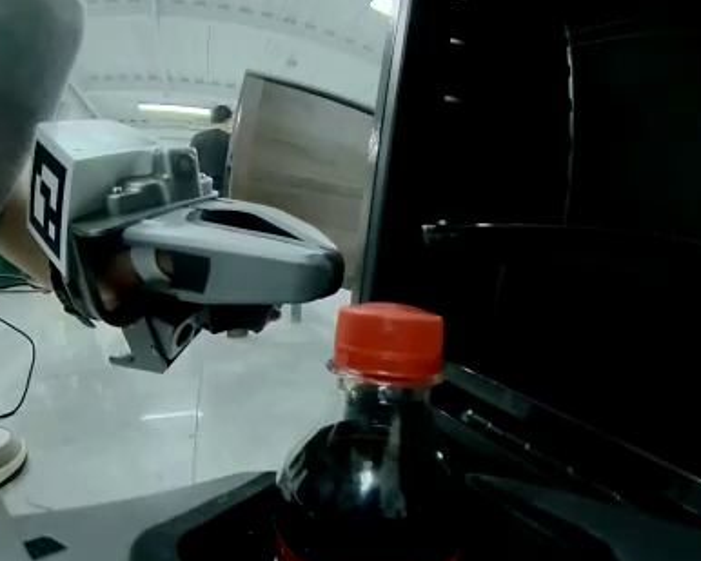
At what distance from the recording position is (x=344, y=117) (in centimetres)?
83.7

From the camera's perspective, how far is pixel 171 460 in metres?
0.245

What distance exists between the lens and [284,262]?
0.115 meters

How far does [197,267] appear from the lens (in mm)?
115

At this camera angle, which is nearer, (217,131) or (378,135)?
(378,135)

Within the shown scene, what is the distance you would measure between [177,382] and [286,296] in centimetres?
45.8

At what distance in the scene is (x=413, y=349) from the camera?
3.39 inches

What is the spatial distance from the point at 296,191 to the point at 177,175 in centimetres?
67.5

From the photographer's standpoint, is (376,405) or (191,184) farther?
(191,184)

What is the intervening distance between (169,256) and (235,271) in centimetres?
3.3

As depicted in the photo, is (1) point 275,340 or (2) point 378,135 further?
(1) point 275,340

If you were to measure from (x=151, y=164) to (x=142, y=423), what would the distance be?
348 millimetres

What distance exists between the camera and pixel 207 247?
0.371 feet

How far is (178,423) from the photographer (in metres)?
0.317

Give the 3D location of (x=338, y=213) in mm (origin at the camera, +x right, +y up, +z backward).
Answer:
(-37, 206, -859)

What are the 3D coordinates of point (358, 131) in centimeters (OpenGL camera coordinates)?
(1.9, 47.6, -86.4)

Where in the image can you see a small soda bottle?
(365, 532)

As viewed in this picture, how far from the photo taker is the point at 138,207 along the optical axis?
0.410 ft
